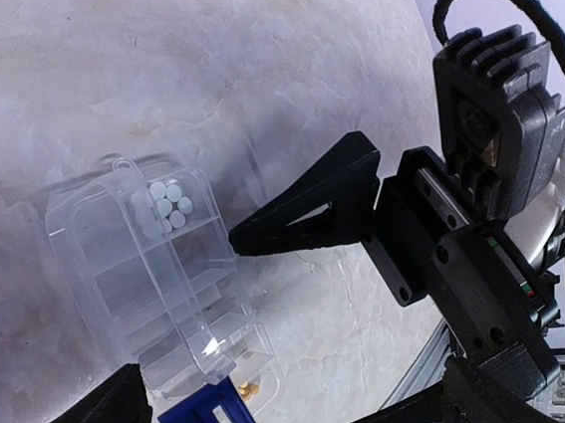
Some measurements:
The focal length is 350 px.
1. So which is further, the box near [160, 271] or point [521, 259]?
the box near [160, 271]
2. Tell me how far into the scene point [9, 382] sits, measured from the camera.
94 mm
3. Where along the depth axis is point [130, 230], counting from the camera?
143 mm
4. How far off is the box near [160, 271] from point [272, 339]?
79 mm
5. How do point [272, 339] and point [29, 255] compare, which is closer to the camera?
point [29, 255]
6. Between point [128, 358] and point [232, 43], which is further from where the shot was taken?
point [232, 43]
